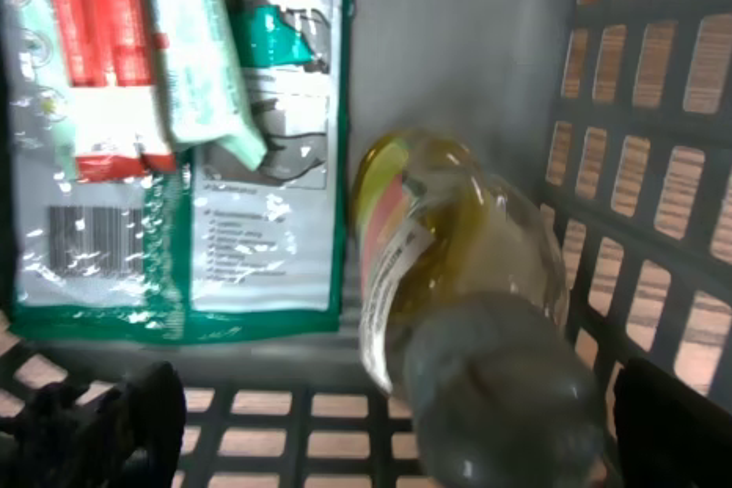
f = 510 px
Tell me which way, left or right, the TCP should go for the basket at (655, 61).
right
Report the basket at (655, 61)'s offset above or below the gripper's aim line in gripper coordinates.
up by 0.043 meters
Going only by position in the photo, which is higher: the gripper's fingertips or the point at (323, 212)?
the point at (323, 212)
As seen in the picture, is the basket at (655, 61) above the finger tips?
yes
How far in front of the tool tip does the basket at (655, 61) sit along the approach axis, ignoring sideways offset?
0.091 meters
